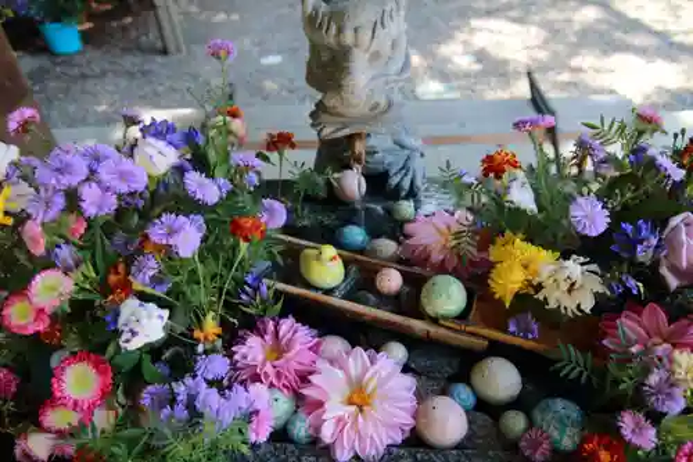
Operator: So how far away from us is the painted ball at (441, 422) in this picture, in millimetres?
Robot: 1265 mm or so.
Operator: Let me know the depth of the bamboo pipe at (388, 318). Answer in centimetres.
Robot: 135.8 cm, roughly.
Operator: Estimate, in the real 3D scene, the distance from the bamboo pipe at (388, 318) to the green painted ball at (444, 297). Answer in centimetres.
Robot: 7.3 cm
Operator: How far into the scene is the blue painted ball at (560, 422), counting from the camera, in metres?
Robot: It's 1.259 m away.
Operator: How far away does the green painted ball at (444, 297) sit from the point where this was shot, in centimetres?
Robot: 134.3 cm.
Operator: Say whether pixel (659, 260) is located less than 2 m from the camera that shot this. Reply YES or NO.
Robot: YES
